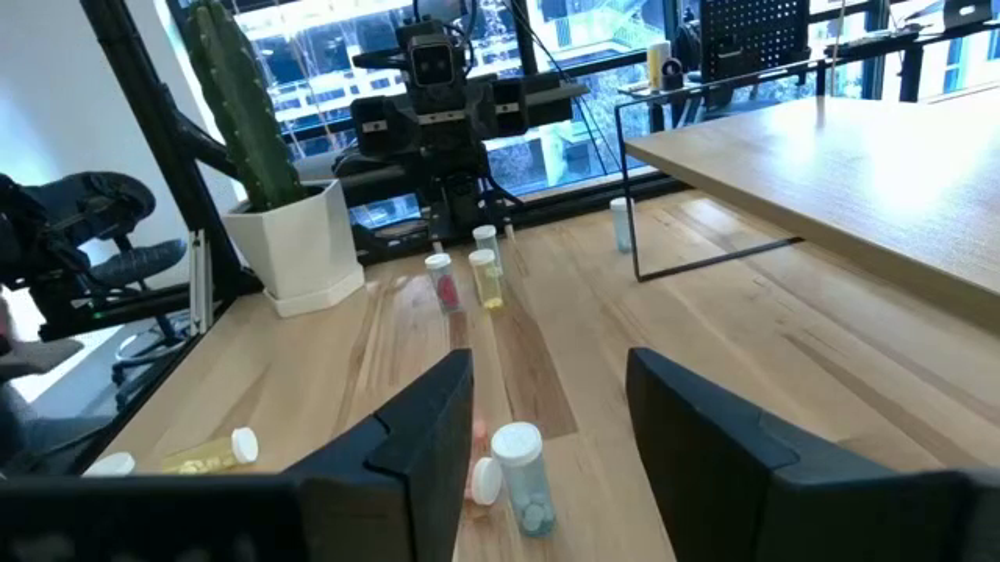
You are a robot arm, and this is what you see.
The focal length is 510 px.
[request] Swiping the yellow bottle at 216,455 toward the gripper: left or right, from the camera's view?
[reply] right
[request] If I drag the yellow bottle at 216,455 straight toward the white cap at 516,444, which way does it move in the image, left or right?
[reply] right
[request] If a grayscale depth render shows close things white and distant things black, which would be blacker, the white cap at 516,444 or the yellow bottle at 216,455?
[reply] the yellow bottle
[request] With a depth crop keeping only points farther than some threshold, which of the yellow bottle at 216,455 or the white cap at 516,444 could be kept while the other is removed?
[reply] the yellow bottle
